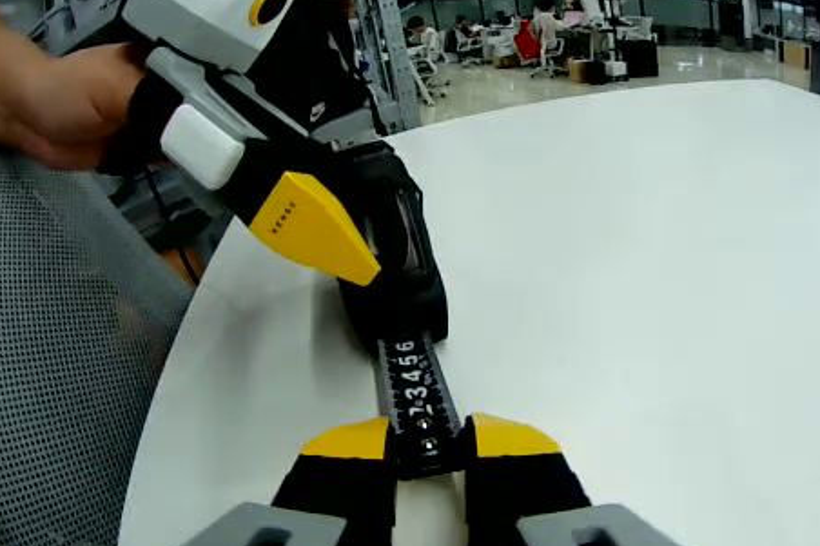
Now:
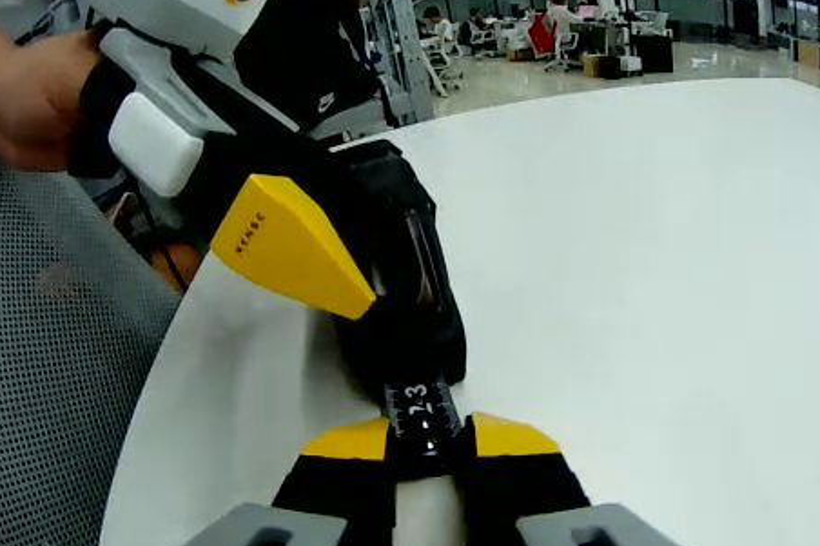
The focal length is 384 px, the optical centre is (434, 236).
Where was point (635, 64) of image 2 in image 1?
[621, 69]
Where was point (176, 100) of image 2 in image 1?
[219, 111]
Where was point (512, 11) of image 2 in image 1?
[498, 18]
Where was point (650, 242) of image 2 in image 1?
[622, 230]
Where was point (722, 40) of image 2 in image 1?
[708, 43]
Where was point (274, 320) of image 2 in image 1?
[286, 306]
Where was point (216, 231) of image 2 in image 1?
[256, 215]
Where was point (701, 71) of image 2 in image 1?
[686, 74]
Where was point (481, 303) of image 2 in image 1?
[472, 284]
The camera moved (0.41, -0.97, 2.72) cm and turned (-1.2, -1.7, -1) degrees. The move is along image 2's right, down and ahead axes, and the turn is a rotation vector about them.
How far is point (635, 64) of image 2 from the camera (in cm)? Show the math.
Same point in image 1: (621, 69)
Lens distortion: too large to triangulate
Depth ≈ 358.4 cm
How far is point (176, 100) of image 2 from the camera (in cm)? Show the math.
Same point in image 1: (219, 111)
Lens distortion: too large to triangulate
Depth ≈ 9.5 cm
